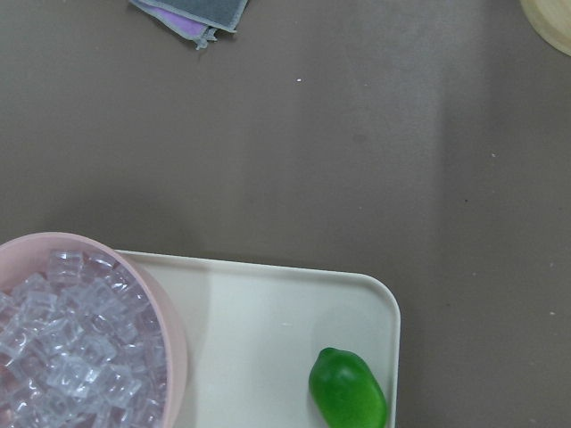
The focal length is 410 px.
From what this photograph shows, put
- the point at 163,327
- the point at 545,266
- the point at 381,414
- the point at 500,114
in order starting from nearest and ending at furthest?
1. the point at 163,327
2. the point at 381,414
3. the point at 545,266
4. the point at 500,114

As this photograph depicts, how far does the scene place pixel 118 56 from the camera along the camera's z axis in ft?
1.42

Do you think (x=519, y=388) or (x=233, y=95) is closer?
(x=519, y=388)

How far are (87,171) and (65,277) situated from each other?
130mm

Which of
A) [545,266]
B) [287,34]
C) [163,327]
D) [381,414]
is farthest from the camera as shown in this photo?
[287,34]

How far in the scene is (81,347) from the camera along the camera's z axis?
32.1 centimetres

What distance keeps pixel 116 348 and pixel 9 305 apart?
0.322 ft

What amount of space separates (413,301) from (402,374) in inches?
2.30

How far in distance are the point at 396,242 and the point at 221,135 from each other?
190 millimetres

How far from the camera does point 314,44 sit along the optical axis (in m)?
0.39

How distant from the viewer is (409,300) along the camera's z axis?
337 mm

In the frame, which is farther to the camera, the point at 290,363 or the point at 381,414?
the point at 290,363

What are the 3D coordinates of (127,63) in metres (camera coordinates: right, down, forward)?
(-0.166, -0.155, 0.429)

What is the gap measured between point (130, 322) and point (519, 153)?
0.34 metres

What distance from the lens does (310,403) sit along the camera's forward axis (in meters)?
0.34

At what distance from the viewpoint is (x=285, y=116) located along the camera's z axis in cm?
38.5

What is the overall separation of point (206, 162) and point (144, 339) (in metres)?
0.17

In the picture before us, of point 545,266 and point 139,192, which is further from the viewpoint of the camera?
point 139,192

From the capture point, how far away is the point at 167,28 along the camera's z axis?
426mm

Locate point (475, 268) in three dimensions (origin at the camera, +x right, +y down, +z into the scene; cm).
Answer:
(15.2, 4.5, 33.1)

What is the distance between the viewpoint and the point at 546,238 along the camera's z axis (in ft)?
1.06

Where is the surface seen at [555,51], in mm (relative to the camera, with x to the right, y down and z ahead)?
(226, -136, 345)

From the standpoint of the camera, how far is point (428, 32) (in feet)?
1.21
